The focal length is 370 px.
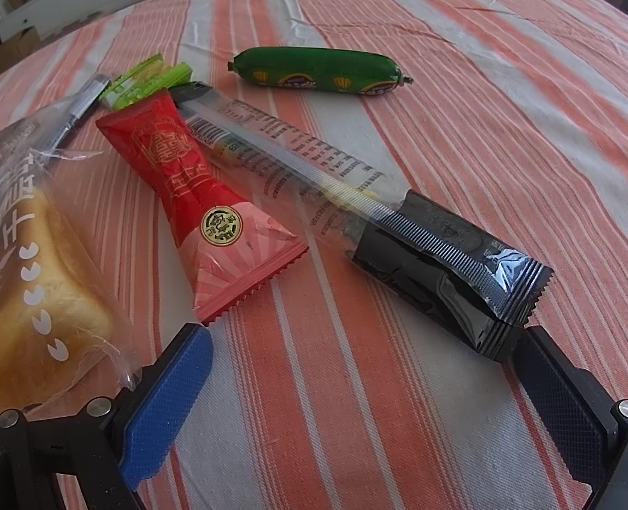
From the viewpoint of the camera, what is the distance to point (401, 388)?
0.10m

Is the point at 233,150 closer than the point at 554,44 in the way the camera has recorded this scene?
Yes

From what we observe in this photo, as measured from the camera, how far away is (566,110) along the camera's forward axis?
165 mm

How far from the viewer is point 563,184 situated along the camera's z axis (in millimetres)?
137

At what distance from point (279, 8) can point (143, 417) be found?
31.5 cm

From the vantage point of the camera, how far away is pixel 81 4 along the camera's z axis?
178.2 centimetres

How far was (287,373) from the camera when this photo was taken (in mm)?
112

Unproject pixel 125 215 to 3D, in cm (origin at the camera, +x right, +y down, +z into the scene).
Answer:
(-8.8, -1.7, 15.6)

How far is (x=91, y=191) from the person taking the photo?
0.553 ft

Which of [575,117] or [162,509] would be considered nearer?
[162,509]

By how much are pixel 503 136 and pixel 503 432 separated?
0.441ft

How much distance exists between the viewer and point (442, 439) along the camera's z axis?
0.312 feet

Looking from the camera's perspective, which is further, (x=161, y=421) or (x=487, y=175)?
(x=487, y=175)

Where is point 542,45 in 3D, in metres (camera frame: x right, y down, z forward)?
(0.170, -0.158, 0.209)

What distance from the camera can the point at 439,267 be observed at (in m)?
0.11

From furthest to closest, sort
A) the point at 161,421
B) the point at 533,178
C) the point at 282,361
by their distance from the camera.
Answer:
the point at 533,178 → the point at 282,361 → the point at 161,421

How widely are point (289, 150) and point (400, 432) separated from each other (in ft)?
0.37

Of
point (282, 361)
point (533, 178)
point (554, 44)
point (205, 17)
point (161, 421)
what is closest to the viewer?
point (161, 421)

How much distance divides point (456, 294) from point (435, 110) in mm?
109

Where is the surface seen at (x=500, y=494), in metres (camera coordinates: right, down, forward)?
(0.051, 0.072, 0.082)

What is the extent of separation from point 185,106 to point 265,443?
0.533ft

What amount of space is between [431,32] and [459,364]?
0.755 feet

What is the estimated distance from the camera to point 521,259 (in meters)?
0.11
